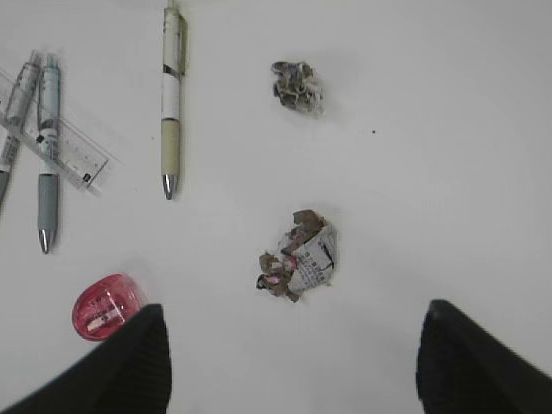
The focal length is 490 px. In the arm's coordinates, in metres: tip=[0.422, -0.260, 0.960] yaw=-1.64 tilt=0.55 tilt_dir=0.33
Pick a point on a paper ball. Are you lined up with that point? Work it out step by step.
Paper ball: at (303, 256)
Spot straight below the gripper: (354, 277)
Gap right in the picture ~ -0.027 m
Gap up in the picture ~ 0.012 m
Picture right, in the arm's axes = (cos(yaw), sin(yaw)) = (cos(-1.64), sin(-1.64)) = (-0.069, -0.998)
Picture up, in the arm's axes = (-sin(yaw), cos(yaw)) = (0.998, -0.069)
Move = gap right * picture right + gap up * picture up = -0.027 * (-0.069, -0.998) + 0.012 * (0.998, -0.069) = (0.014, 0.026) m
Target = tip + move = (0.422, -0.260) + (0.014, 0.026) = (0.436, -0.234) m
Length of the move = sqrt(0.014**2 + 0.026**2) = 0.030 m
Lined up (within 0.02 m)? 0.030 >= 0.02, so no
